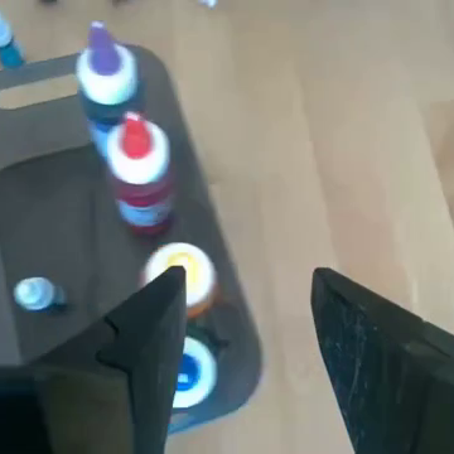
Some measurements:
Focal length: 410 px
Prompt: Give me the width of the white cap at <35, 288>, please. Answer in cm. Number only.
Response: 2.0

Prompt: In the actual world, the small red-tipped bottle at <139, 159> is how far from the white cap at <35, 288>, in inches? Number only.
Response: 3.7

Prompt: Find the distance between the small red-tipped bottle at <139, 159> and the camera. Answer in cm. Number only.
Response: 19.4

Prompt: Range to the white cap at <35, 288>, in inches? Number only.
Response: 8.7

